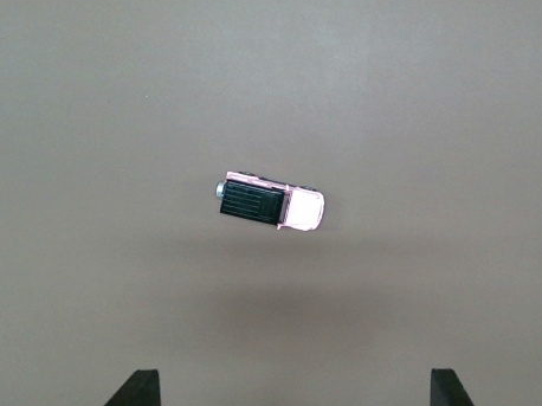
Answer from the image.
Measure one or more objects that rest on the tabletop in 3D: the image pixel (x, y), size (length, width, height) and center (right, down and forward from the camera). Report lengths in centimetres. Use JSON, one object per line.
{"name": "pink toy car", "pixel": [245, 195], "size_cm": [12.6, 5.2, 4.9], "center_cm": [0.1, -0.4, 56.9]}

